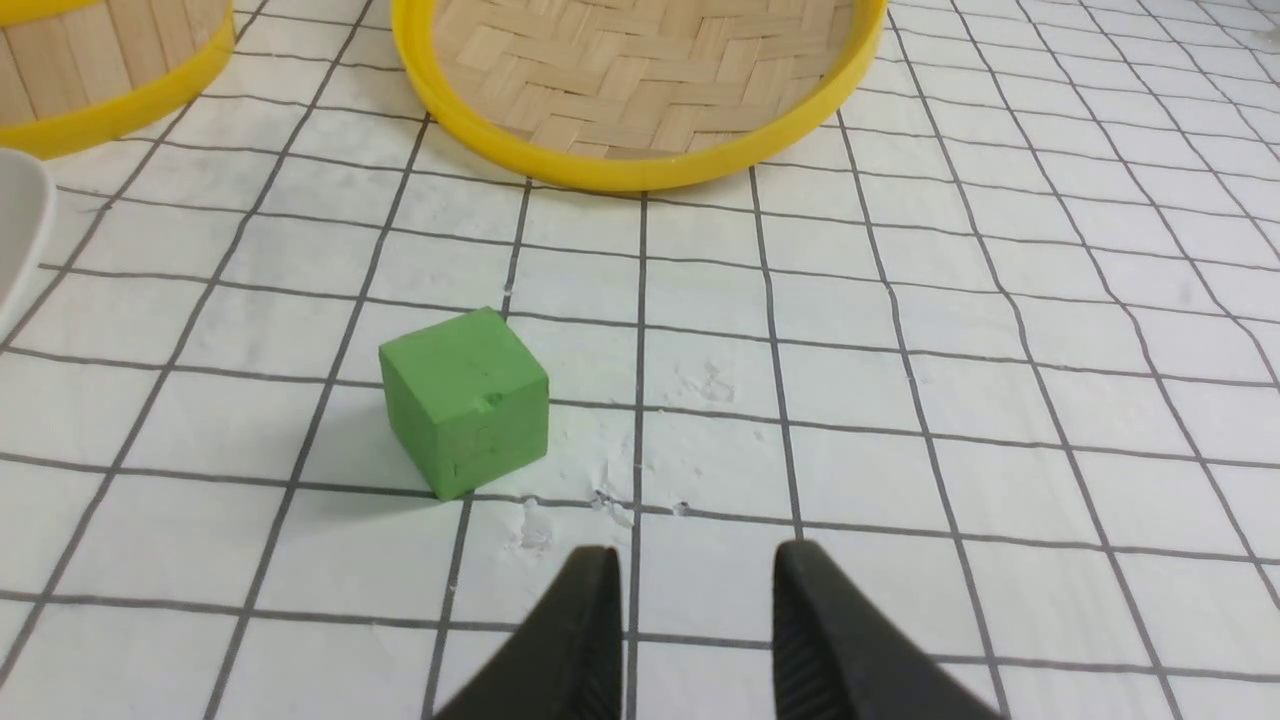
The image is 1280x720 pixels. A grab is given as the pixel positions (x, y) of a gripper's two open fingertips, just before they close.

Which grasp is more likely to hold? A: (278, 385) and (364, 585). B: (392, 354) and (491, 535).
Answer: B

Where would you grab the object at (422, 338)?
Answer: [[372, 466], [551, 392]]

